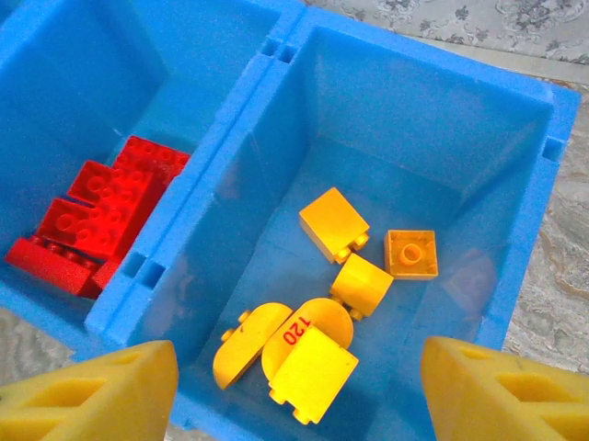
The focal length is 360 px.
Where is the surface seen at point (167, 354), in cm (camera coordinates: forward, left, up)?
(8.9, 3.2, -3.3)

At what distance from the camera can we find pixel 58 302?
0.235m

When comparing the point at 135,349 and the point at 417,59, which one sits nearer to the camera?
the point at 135,349

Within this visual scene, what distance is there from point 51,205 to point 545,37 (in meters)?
0.440

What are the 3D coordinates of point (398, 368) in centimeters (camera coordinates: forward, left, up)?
(23.5, -6.7, -9.8)

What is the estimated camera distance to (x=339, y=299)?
24.4 centimetres

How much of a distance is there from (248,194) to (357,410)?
0.524 feet

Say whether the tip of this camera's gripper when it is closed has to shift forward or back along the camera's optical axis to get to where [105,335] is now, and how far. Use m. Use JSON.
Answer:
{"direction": "forward", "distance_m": 0.062}

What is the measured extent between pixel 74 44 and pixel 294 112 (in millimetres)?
156

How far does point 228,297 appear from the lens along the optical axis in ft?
0.861

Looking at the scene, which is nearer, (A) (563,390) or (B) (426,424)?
(A) (563,390)

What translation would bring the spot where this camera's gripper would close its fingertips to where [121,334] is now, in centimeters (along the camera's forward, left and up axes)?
(6.1, 7.7, -1.4)

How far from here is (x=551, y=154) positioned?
0.560 ft

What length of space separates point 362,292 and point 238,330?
0.270 ft

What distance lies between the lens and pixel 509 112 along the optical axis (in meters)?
0.192

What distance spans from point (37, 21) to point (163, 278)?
0.183 m

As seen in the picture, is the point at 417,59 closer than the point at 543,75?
Yes

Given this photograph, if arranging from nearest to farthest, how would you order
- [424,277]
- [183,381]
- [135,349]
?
1. [135,349]
2. [183,381]
3. [424,277]

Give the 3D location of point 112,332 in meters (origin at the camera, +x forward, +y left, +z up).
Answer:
(0.155, 0.079, -0.048)

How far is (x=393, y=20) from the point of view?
0.345 m

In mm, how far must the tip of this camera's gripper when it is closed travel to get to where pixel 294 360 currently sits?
103

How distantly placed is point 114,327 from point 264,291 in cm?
12.3

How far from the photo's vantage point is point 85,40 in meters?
0.244

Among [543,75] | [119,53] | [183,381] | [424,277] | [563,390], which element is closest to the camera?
[563,390]

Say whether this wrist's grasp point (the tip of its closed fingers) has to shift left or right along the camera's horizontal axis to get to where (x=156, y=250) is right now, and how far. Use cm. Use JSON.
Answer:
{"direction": "left", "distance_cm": 6.5}

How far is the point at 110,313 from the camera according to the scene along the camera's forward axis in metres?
0.157

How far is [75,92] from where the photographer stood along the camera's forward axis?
0.830 ft
